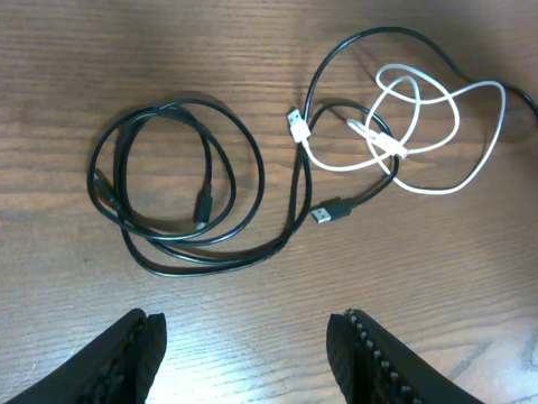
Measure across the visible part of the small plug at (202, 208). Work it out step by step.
Real size: about 3.6 cm
Edge pixels: (199, 229), (207, 184)
Size in pixels = sqrt((207 - 199)^2 + (229 - 184)^2) = 46 px
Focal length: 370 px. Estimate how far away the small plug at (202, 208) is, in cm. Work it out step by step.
Depth = focal length * real size / size in pixels = 370 * 3.6 / 46 = 29.0 cm
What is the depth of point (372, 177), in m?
0.337
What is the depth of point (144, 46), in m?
0.287
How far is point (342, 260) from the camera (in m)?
0.319
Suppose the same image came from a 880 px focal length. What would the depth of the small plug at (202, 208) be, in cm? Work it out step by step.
Depth = focal length * real size / size in pixels = 880 * 3.6 / 46 = 68.9 cm
